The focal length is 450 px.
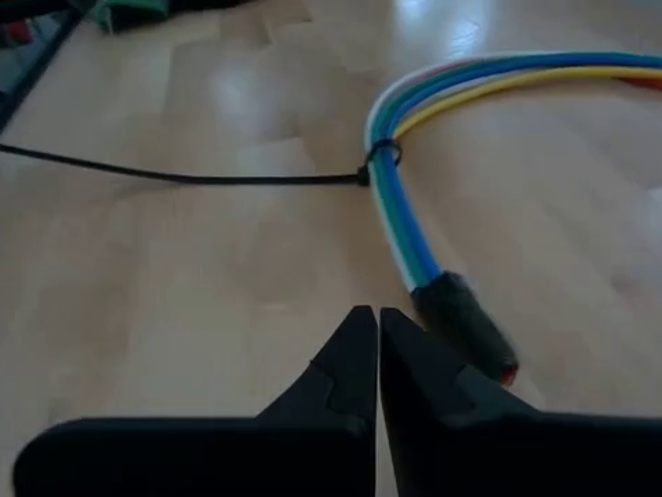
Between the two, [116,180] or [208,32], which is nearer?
[116,180]

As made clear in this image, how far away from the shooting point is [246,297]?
186 mm

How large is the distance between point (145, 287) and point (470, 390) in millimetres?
165

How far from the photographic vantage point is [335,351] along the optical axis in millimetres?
79

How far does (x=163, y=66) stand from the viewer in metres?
0.382

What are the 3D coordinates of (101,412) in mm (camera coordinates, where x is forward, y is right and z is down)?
(155, -81, 57)

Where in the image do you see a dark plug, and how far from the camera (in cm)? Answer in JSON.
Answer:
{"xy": [462, 325], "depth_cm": 14.4}

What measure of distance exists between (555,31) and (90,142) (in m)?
0.345

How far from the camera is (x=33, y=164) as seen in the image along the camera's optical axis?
27.9 centimetres

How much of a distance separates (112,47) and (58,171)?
0.239 metres

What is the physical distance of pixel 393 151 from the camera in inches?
9.42

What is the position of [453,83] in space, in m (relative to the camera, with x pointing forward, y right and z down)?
(0.283, 0.077, -0.104)

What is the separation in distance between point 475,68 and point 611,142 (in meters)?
0.099

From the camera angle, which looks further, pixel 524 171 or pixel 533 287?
pixel 524 171

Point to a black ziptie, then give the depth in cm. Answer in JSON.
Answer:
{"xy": [373, 152], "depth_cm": 23.0}

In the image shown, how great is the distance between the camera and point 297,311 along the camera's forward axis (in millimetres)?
177

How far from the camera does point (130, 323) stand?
0.183 metres

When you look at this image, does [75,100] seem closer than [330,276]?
No

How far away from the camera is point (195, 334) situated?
175 millimetres
